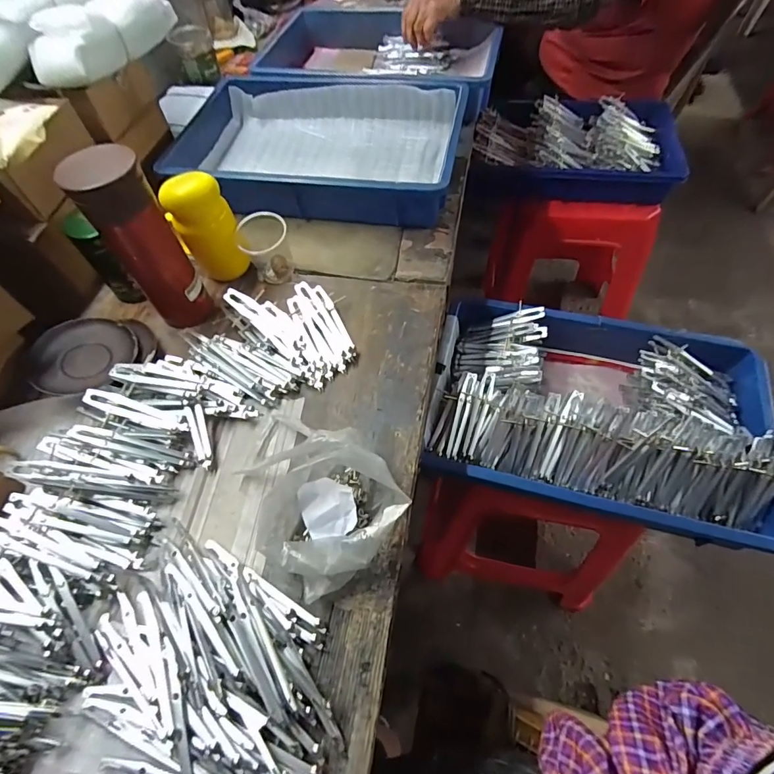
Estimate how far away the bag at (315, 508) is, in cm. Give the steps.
Endpoints: (272, 415), (386, 540)
Real size ≈ 16.0 cm
Size in pixels = √((386 - 272)² + (540 - 415)²) = 169 px
Focal length ≈ 450 px
Distance from the camera = focal length · real size / size in pixels = 450 · 16.0 / 169 = 42.6 cm
